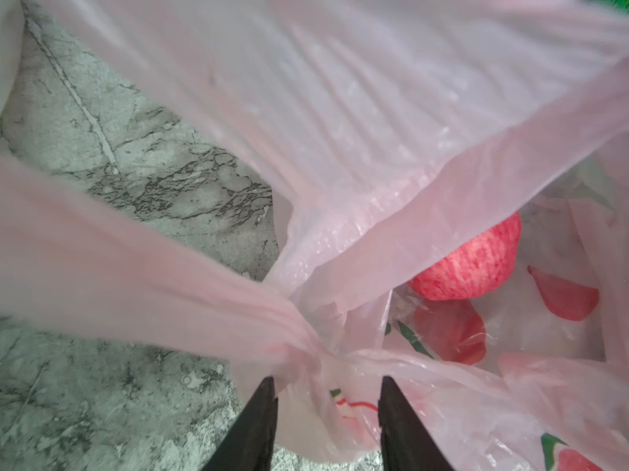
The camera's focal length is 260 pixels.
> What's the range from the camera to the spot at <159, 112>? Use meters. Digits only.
0.20
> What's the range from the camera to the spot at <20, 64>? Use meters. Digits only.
0.20
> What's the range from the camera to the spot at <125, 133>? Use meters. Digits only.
0.20
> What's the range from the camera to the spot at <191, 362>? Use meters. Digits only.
0.17
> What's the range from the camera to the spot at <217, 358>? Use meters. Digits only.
0.17
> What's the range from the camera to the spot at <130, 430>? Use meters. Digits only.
0.16
